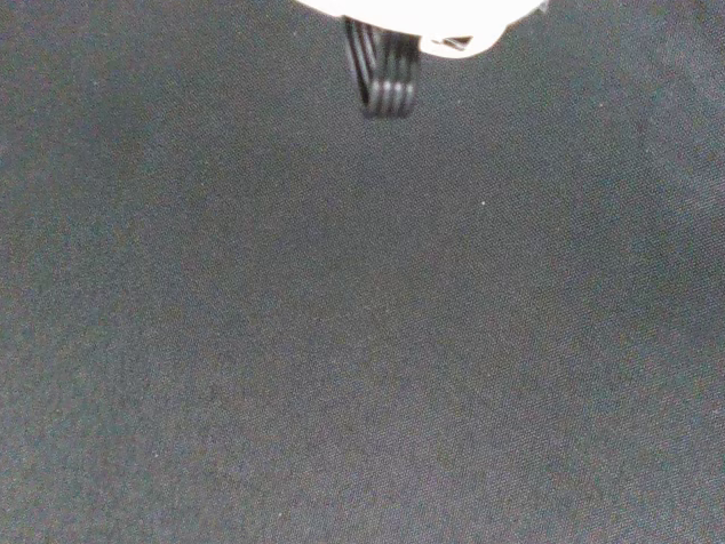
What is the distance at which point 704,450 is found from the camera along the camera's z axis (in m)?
0.200

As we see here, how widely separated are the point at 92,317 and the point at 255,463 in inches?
2.78

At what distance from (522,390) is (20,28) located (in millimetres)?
200

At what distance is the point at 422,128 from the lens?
0.214 m

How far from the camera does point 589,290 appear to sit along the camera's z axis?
20.6 cm

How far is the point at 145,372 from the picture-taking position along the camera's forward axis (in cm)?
22.4

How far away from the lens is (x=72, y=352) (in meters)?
0.227

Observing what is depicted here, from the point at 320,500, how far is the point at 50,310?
10.6 cm

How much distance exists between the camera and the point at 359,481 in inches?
8.39

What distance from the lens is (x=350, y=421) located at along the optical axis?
0.214 meters

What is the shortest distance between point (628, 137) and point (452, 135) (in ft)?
0.168

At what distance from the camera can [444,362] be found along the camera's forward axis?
211 mm

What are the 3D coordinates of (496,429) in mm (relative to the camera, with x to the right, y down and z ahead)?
(40, 47, 208)

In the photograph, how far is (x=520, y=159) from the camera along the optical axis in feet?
0.689

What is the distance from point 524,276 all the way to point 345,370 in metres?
0.061

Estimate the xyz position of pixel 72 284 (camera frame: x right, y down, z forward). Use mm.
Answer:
(-94, 4, 228)

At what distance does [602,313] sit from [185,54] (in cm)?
15.2

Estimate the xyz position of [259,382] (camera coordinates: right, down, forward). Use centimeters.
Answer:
(-3.2, 3.5, 21.8)
